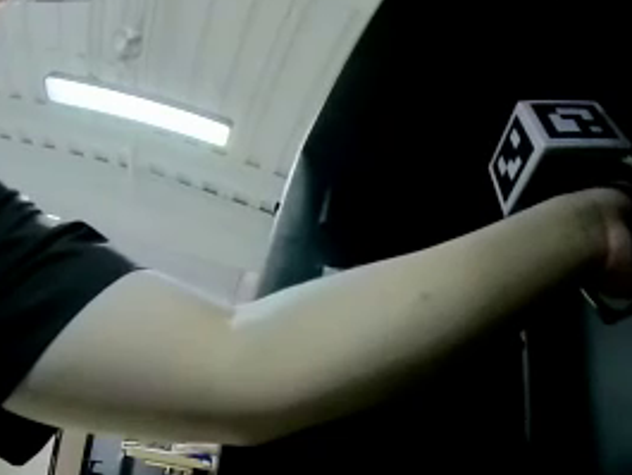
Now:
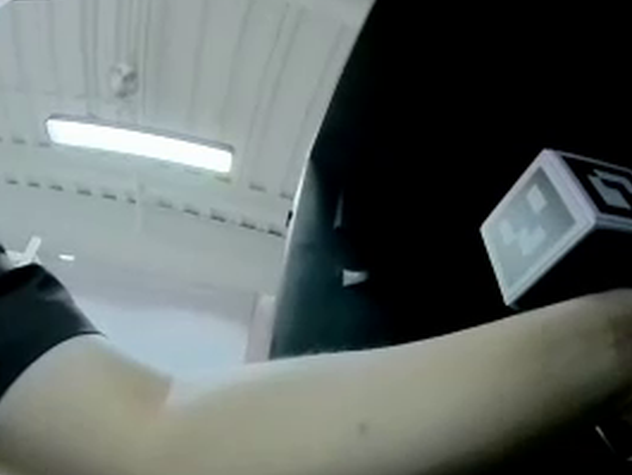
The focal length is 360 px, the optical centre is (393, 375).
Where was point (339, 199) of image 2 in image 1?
[327, 193]
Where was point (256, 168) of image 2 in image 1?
[253, 144]
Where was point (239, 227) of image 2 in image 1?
[231, 202]
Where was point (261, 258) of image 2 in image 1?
[249, 235]
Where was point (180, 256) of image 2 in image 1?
[168, 226]
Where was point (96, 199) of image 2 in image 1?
[88, 160]
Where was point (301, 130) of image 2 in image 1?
[301, 112]
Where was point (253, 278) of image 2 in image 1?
[240, 254]
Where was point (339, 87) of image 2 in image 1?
[337, 84]
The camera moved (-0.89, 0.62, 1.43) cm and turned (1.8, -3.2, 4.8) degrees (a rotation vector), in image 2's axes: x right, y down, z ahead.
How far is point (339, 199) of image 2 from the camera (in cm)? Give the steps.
Same point in image 1: (327, 193)
Lens distortion: too large to triangulate
Estimated depth ≈ 34.2 cm
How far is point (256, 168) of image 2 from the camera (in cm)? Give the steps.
Same point in image 1: (253, 144)
Lens distortion: too large to triangulate
Estimated depth ≈ 233.4 cm
